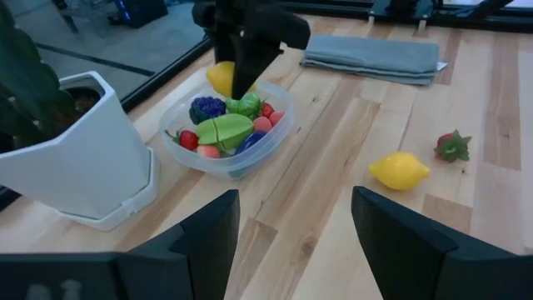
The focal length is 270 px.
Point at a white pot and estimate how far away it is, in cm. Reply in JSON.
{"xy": [87, 172], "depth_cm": 26.6}
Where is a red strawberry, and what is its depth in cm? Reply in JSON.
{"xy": [267, 109], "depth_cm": 39.7}
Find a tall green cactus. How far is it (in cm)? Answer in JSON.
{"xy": [39, 113], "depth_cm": 24.6}
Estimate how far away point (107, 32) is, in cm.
309.6
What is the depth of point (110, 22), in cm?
327.9
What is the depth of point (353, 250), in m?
0.276
